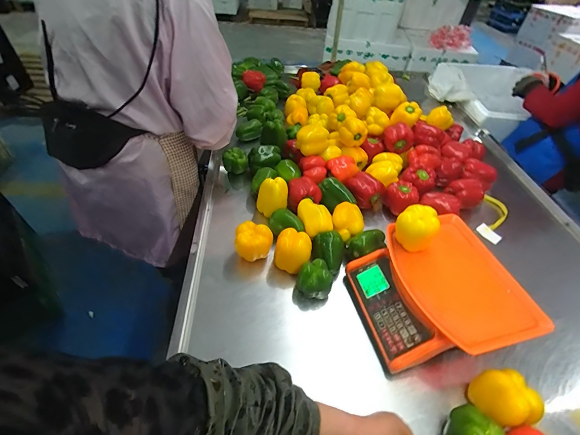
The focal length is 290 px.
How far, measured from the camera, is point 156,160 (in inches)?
31.62

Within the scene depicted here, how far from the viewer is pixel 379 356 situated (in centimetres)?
57.2

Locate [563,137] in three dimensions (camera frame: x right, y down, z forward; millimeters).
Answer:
(962, -283, 1032)

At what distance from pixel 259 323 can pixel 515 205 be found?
913mm

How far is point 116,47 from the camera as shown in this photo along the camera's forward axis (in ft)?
2.19

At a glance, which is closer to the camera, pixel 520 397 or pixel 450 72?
pixel 520 397

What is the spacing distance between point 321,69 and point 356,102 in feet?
2.13

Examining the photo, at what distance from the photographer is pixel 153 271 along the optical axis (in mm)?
1533

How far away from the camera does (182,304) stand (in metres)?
0.60

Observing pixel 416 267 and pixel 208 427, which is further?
pixel 416 267

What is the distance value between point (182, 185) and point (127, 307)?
38.04 inches

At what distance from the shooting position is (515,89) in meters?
1.23

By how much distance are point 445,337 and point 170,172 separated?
2.566 feet

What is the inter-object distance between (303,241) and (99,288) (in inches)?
51.53

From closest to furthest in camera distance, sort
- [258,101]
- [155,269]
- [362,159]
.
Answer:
[362,159] → [258,101] → [155,269]

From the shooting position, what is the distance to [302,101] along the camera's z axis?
117.0 centimetres

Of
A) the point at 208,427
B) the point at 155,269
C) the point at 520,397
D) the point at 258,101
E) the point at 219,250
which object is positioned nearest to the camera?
the point at 208,427

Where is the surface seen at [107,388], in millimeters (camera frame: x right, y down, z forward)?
(-132, 124, 213)

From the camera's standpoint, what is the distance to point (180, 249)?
3.406 feet

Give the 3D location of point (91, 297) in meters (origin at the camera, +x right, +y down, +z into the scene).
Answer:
(-0.989, 0.398, 1.462)

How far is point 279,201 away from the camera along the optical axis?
2.610 ft

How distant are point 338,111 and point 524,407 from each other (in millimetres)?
896
